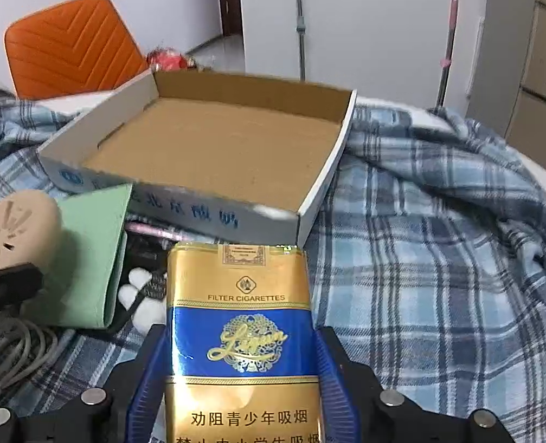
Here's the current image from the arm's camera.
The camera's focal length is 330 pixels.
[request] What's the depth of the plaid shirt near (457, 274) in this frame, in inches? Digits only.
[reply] 7.5
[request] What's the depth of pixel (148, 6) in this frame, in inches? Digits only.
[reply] 89.6
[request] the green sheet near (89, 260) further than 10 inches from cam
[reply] no
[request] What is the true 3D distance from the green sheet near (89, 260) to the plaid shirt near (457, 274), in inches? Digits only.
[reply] 9.0
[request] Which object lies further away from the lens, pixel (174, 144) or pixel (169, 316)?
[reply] pixel (174, 144)
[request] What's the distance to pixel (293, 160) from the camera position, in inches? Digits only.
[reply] 11.0
